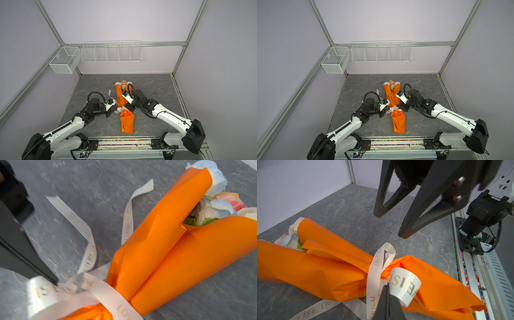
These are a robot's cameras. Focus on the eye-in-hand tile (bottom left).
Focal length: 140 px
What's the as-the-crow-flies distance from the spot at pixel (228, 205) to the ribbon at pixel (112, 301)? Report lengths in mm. Approximately 246 mm.
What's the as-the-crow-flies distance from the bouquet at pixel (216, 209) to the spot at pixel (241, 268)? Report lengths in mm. Approximately 137 mm.
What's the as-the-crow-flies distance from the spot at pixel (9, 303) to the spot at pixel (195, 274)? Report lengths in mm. Approximately 343 mm.
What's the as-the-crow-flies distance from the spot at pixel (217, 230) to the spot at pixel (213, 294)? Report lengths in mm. Approximately 123 mm.
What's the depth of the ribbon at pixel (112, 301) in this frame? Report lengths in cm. That's 19.4 cm.
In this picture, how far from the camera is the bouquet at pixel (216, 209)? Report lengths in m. 0.276 m.
